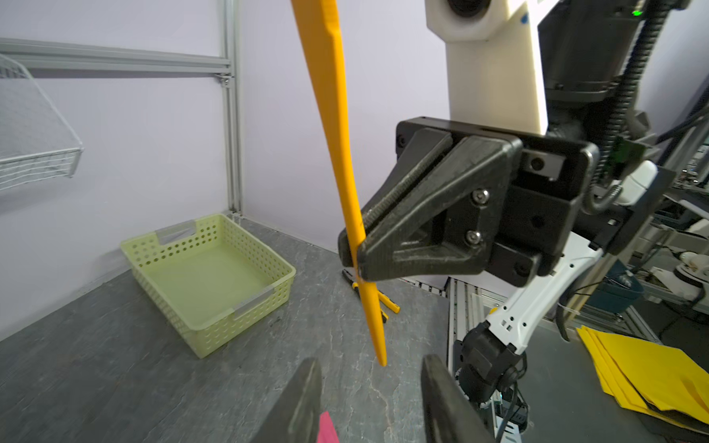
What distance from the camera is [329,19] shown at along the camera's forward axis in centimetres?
6.2

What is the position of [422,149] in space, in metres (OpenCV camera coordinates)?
(0.034, -0.033, 0.129)

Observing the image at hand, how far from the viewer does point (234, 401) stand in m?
0.430

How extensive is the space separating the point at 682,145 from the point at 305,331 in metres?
0.783

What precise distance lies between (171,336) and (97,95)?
43.0 centimetres

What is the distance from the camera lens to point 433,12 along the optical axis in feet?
0.361

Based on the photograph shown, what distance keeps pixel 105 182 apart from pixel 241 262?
30.1 cm

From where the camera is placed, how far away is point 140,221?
65.5 centimetres

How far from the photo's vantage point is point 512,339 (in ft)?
1.335

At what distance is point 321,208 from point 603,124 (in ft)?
2.273

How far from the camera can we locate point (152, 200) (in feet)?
2.184

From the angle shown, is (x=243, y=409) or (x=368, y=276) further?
(x=243, y=409)

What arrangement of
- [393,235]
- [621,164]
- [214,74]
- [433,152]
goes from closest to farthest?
[393,235], [433,152], [621,164], [214,74]

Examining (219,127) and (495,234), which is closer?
(495,234)

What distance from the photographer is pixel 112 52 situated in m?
0.492

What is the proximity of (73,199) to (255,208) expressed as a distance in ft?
1.422

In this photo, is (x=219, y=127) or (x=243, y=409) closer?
(x=243, y=409)

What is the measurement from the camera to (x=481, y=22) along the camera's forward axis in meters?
0.100

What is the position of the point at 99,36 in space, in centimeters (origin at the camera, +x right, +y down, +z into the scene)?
(-44.2, -30.1, 48.8)

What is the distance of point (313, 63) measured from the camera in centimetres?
7.1

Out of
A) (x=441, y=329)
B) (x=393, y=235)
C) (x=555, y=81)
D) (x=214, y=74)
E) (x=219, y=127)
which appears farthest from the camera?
(x=219, y=127)

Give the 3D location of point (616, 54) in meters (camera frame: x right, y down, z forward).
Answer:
(0.145, -0.087, 0.141)

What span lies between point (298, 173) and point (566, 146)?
74.1 cm
